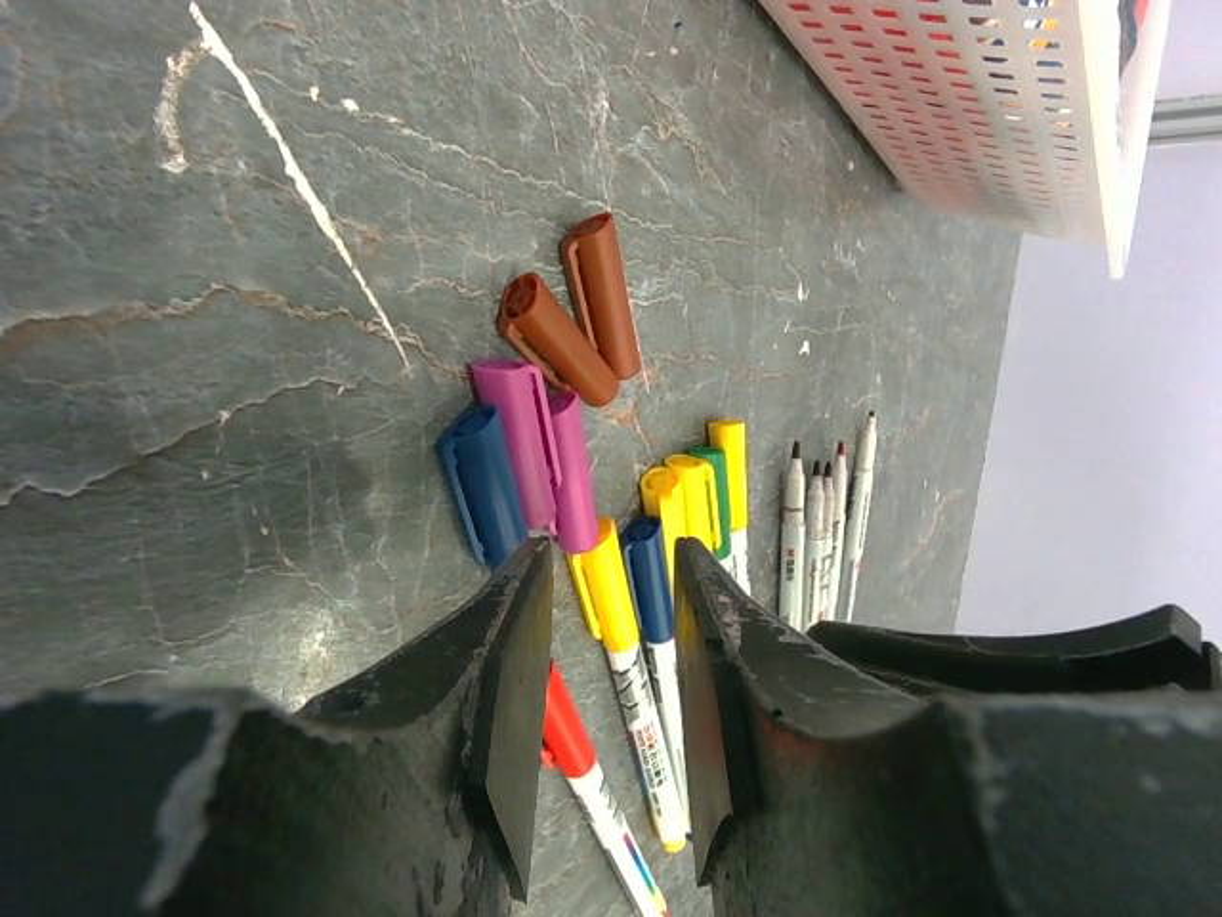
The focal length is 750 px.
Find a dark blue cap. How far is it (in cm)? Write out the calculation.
Location: (472, 449)
Edges: (454, 496), (515, 478)
Size in pixels = √((515 − 454)² + (496 − 478)²) = 64 px
Actual size ≈ 1.4 cm
Distance from the camera = focal length × actual size ÷ size in pixels = 750 × 1.4 ÷ 64 = 16.4 cm
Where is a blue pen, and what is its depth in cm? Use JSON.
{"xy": [642, 533], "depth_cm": 22.0}
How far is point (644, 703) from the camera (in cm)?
23.0
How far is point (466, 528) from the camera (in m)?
0.167
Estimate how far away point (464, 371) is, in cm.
16.4
